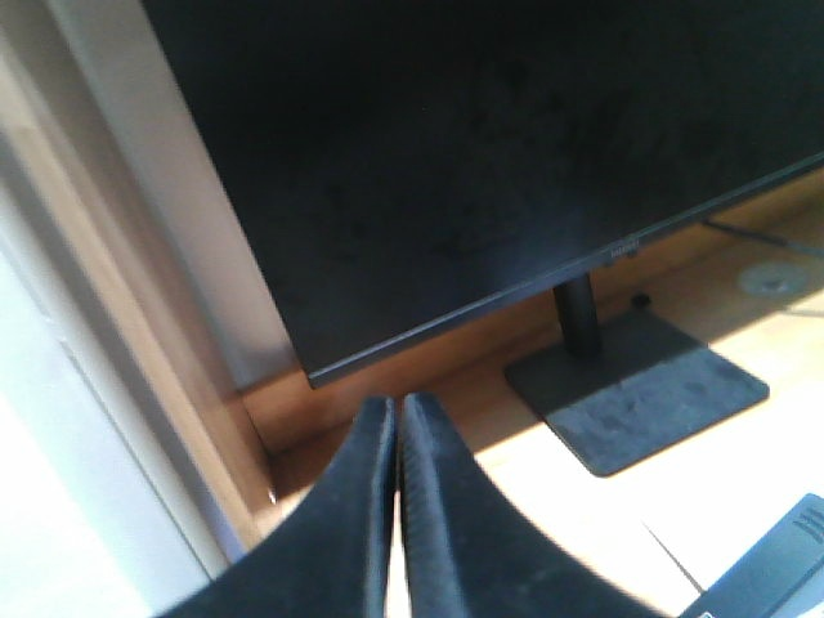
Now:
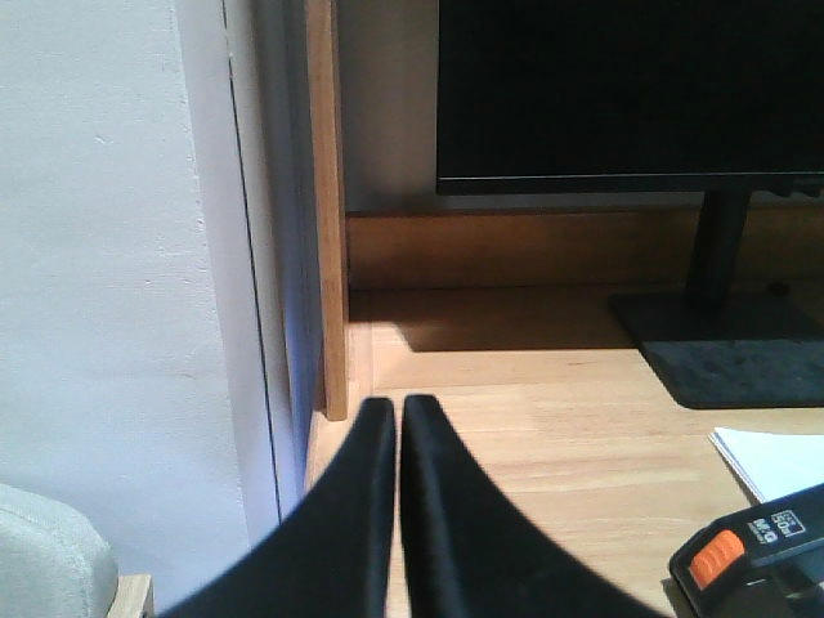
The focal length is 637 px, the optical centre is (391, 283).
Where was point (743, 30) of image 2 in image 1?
[520, 157]
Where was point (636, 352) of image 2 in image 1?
[544, 427]
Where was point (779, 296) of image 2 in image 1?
[643, 312]
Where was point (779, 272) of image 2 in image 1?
[636, 282]
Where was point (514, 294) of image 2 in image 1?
hidden
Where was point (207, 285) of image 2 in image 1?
[123, 592]
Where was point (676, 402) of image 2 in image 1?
[593, 475]
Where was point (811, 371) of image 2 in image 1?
[691, 393]
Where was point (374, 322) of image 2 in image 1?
[302, 489]
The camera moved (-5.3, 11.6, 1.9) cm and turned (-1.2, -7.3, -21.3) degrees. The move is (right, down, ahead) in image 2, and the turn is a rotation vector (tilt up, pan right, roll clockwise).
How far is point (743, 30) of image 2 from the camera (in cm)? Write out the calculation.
In image 1: (520, 157)
Lens distortion: small
Without the rotation = (520, 157) rotated by (1.2, 7.3, 21.3) degrees = (648, 211)
Disparity in y = 211 - 30 = 181 px
Pixels from centre = 211 - 283 = -72 px
Depth = (focal length × move down - pixels from centre × move ahead) / disparity = (637 × 11.6 - (-72) × 1.9) / 181 = (7389.2 - (-136.8)) / 181 = 7526 / 181 = 41.6 cm
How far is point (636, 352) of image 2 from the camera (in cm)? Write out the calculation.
In image 1: (544, 427)
Lens distortion: small
Without the rotation = (544, 427) rotated by (1.2, 7.3, 21.3) degrees = (567, 480)
Disparity in y = 480 - 352 = 128 px
Pixels from centre = 480 - 283 = 197 px
Depth = (focal length × move down - pixels from centre × move ahead) / disparity = (637 × 11.6 - 197 × 1.9) / 128 = (7389.2 - 374.3) / 128 = 7014.9 / 128 = 54.8 cm
